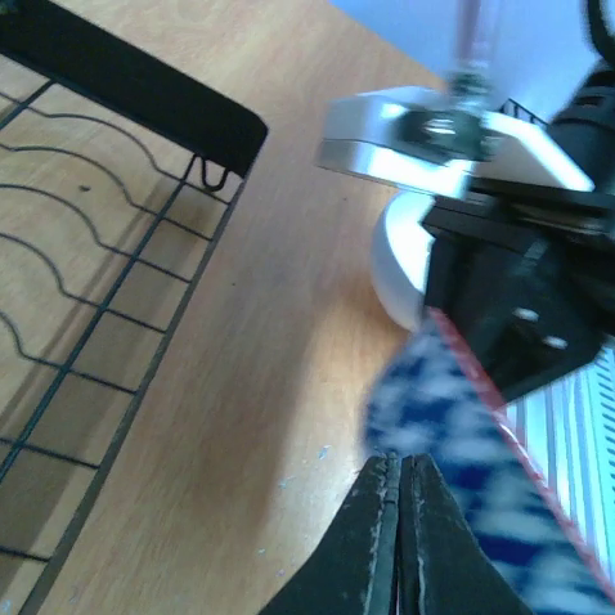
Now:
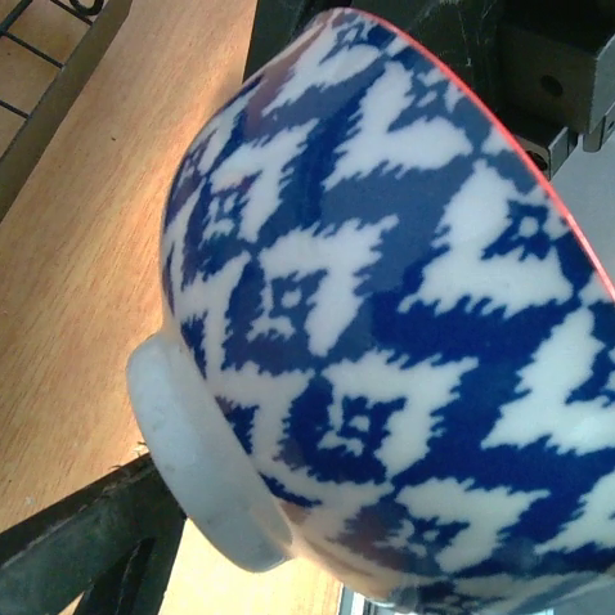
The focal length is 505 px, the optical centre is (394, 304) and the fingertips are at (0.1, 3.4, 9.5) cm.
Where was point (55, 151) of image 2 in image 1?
[193, 300]
